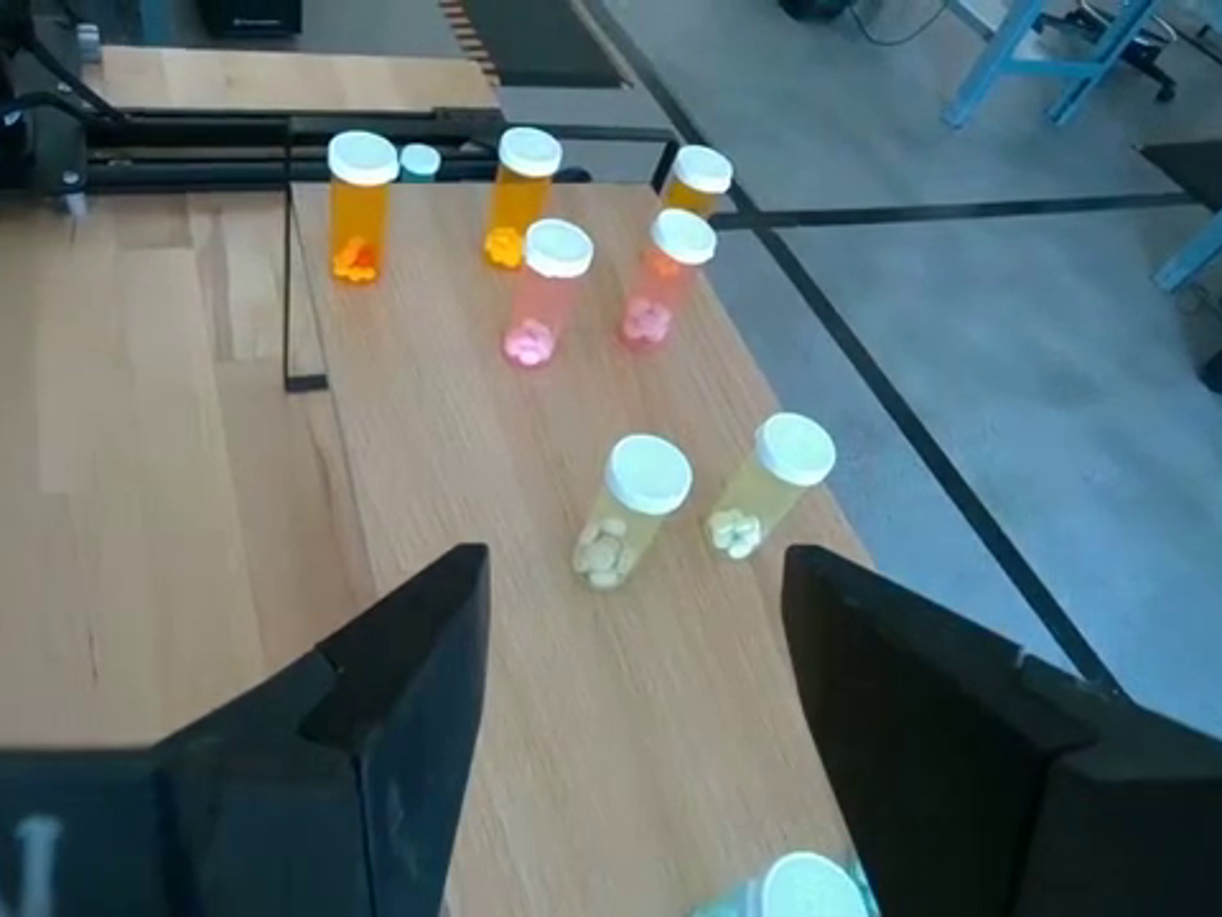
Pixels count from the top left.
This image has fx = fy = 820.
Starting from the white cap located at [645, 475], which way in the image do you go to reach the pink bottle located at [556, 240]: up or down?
up
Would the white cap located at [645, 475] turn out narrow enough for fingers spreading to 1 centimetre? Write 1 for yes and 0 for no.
0
